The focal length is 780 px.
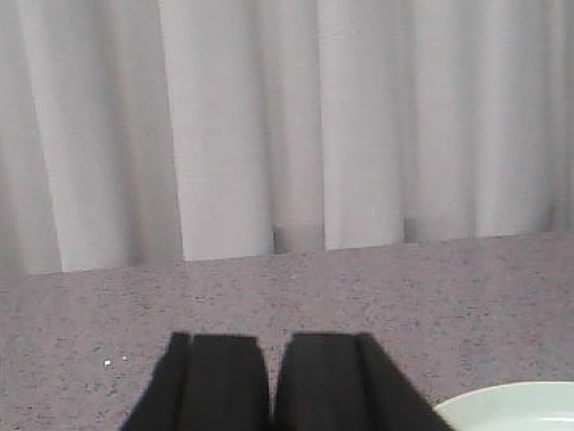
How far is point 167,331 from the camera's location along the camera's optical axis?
0.584 metres

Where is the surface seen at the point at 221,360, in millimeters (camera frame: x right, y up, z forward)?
(-9, -20, 105)

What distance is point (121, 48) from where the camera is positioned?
697 mm

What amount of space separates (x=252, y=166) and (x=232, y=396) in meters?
0.611

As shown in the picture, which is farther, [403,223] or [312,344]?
[403,223]

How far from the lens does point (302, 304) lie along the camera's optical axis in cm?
61.0

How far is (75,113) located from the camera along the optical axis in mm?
682

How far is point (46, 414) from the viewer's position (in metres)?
0.490

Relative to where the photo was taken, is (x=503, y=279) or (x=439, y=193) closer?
(x=503, y=279)

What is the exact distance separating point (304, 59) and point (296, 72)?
14 mm

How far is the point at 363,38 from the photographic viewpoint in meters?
0.663

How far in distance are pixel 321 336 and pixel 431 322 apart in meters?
0.463

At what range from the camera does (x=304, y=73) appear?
0.696 meters

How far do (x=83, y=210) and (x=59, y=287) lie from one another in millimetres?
72

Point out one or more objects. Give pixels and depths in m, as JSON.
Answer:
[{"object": "curtain", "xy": [274, 51], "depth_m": 0.693}]

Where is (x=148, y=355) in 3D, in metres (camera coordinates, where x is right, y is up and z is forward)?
(-0.098, -0.099, 0.551)

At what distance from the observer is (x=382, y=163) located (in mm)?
702

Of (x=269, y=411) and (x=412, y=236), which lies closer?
(x=269, y=411)
